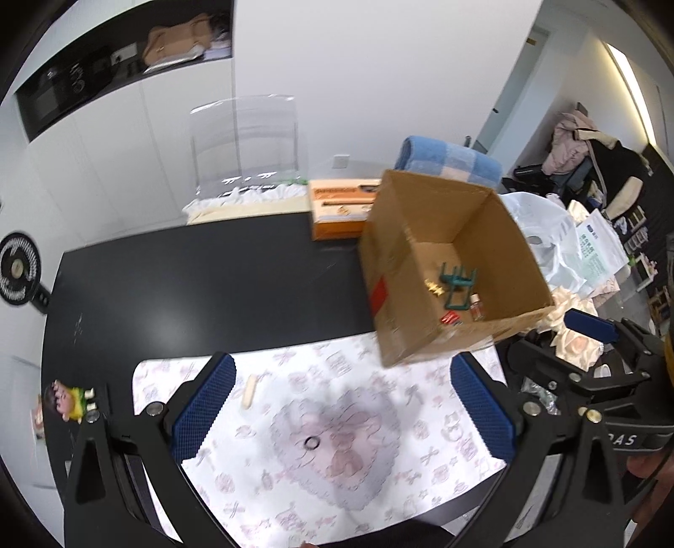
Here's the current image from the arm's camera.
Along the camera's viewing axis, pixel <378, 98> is 103.8 cm out.
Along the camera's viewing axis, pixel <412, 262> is 33.3 cm out.
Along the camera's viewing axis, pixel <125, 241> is 49.7 cm out.
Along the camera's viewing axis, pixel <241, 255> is 53.4 cm out.
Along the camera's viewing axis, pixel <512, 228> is 43.6 cm out.
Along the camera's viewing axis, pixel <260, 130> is 102.2 cm out.
